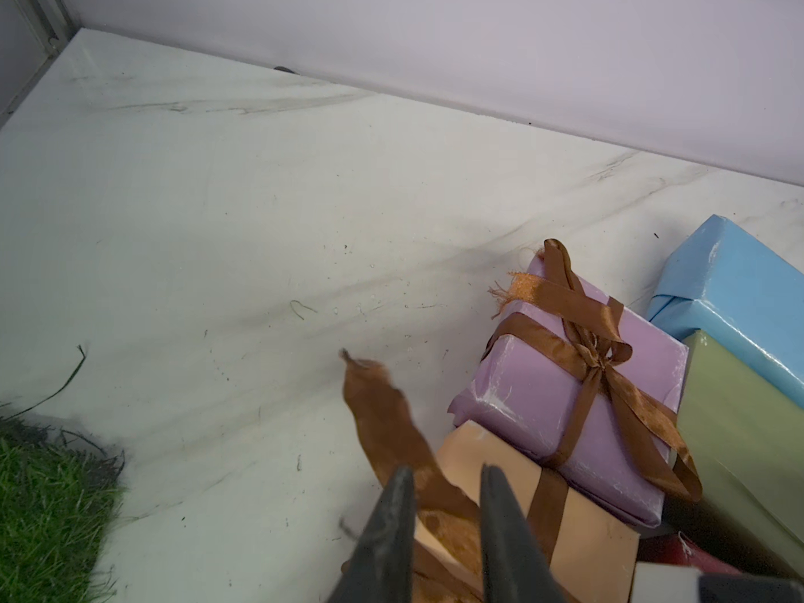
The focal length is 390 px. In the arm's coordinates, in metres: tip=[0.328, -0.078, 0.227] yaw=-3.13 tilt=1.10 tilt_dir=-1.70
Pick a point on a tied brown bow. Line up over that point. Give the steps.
Tied brown bow: at (597, 359)
Spot straight below the gripper: (376, 532)
Offset right in the image: about 0.138 m
Offset up in the image: about 0.094 m
Image right, in the arm's axes = (cos(yaw), sin(yaw)) = (cos(-3.13), sin(-3.13)) = (-1.000, -0.012)
Image up, in the arm's axes = (-sin(yaw), cos(yaw)) = (0.012, -1.000)
Move = offset right * image right + offset up * image up = 0.138 * (-1.000, -0.012) + 0.094 * (0.012, -1.000) = (-0.137, -0.096) m
Target = tip + move = (0.328, -0.078) + (-0.137, -0.096) = (0.191, -0.174) m
Distance to move = sqrt((-0.137)^2 + (-0.096)^2) = 0.167 m
Already lined up (within 0.02 m)? 0.167 >= 0.02, so no
